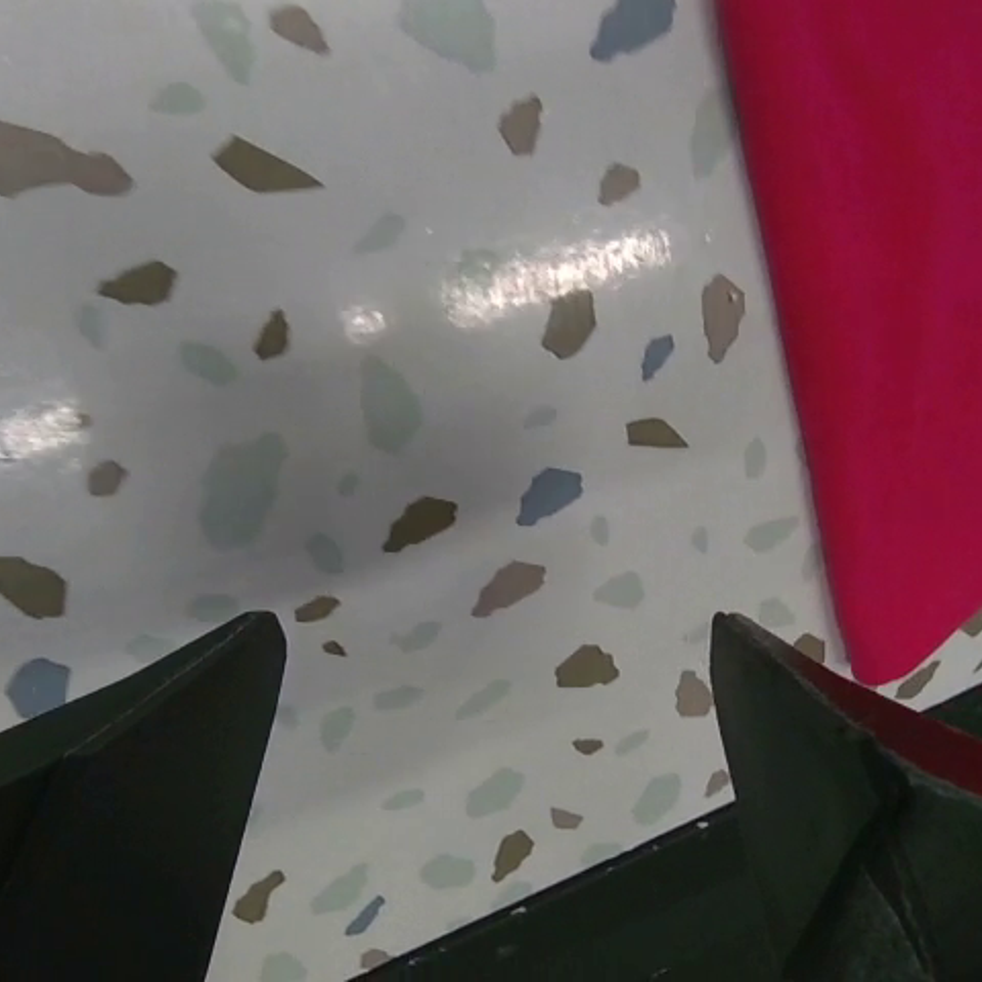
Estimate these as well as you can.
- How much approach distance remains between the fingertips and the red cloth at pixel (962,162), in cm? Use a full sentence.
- Measured along the approach axis, the fingertips are short of the red cloth at pixel (962,162) by 10.9 cm.
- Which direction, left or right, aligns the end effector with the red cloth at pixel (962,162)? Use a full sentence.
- Relative to the gripper, the red cloth at pixel (962,162) is on the right.
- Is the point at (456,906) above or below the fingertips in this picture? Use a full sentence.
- In the picture, the point at (456,906) is below the fingertips.
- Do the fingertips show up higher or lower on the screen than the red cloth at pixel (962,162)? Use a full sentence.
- In the image, the fingertips appear lower than the red cloth at pixel (962,162).
